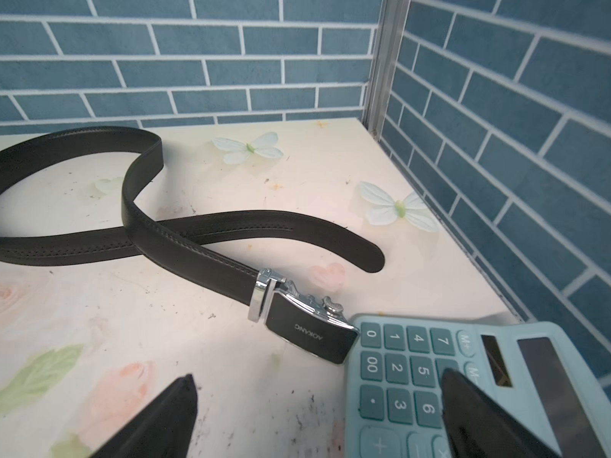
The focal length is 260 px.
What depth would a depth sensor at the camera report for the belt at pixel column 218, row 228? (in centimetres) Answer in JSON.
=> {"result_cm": 26.8}
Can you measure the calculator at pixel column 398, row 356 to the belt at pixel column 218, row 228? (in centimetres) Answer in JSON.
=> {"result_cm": 19.9}
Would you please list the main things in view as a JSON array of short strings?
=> ["black belt with a metal buckle", "pale blue calculator", "floral-patterned tabletop", "blue brick-patterned walls", "dark gripper fingers"]
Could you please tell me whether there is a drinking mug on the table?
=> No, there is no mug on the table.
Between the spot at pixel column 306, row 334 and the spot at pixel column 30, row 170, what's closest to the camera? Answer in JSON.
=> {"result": "spot at pixel column 306, row 334"}
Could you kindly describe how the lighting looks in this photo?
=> The scene is evenly and brightly lit, with only soft shadows.
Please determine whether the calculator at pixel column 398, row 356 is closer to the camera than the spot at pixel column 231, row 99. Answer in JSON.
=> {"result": true}
